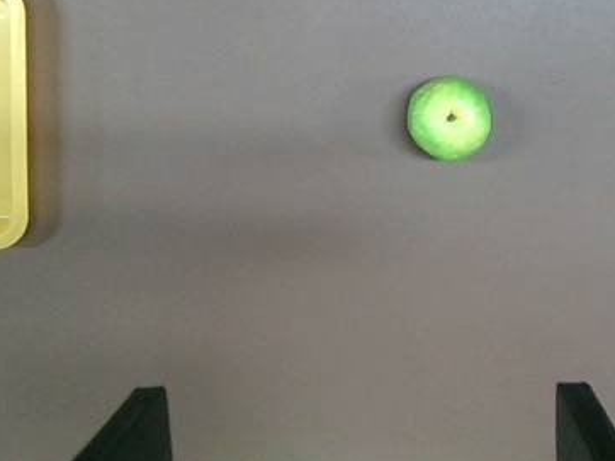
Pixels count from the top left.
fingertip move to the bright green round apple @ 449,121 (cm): right 5, then up 4, then forward 43
